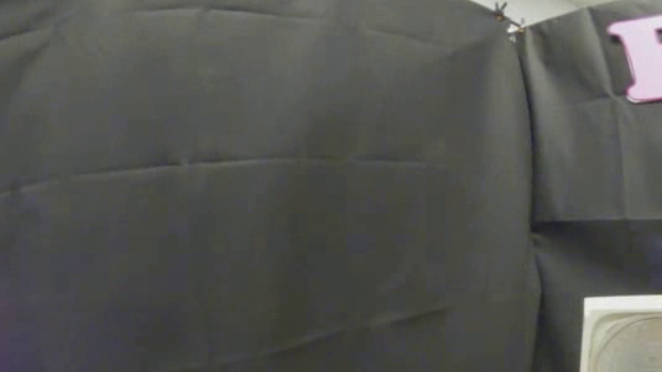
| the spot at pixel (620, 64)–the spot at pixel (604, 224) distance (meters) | 0.583 |
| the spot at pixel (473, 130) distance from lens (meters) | 1.080 |
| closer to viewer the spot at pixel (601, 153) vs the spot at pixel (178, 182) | spot at pixel (178, 182) |
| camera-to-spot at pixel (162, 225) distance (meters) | 0.715 |
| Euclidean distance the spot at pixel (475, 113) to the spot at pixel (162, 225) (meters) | 0.892 |
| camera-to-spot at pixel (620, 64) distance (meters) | 0.927 |
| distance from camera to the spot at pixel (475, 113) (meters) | 1.104 |
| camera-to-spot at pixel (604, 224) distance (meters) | 0.879 |
